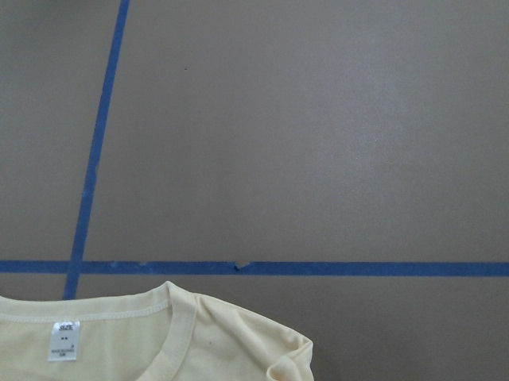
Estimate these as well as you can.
Relative to the camera, where is the label? Axes are x forward, y left, z up; units are metres.
Answer:
0.262, 0.136, -0.108
